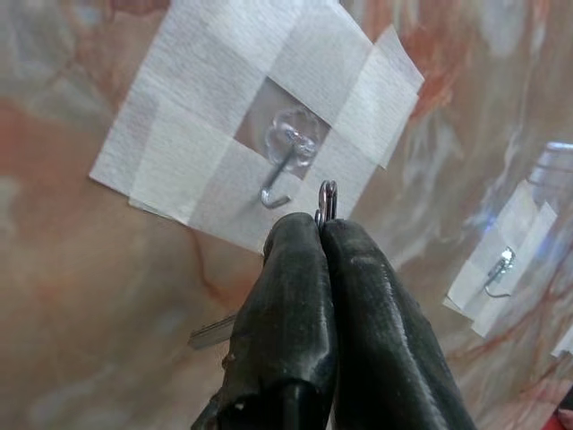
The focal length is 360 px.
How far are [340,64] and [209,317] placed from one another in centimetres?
10.7

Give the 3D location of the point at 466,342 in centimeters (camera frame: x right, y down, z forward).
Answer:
(14.1, 10.1, 27.6)

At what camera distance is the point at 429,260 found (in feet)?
0.667

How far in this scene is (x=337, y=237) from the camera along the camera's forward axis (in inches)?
3.36

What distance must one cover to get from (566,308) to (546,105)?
0.904ft

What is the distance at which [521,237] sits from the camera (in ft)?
0.821

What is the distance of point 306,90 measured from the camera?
0.124 m

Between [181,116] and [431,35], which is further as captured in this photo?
[431,35]

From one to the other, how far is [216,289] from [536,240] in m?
0.247

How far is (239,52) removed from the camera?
0.109 meters

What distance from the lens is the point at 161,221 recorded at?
0.117m

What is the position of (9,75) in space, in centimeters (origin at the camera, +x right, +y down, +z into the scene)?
(-6.5, -3.2, 8.4)

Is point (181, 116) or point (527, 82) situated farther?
point (527, 82)

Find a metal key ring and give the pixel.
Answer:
[326, 196]

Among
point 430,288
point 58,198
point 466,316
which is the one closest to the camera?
point 58,198

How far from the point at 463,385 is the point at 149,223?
31.6 centimetres

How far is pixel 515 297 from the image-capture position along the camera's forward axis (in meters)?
0.289

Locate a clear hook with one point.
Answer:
(282, 167)

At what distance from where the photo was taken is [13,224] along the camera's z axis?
96mm
